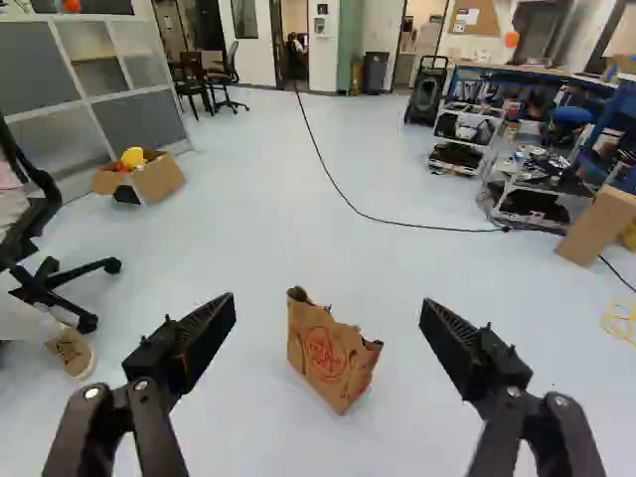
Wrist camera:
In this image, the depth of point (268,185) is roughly 2.2 m.
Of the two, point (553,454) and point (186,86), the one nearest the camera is point (553,454).
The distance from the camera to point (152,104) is 2.1 m.
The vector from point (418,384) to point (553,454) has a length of 1.0 m.
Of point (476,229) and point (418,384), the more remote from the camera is point (476,229).
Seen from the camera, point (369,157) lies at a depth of 2.8 m.
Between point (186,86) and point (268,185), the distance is 3.0 m.
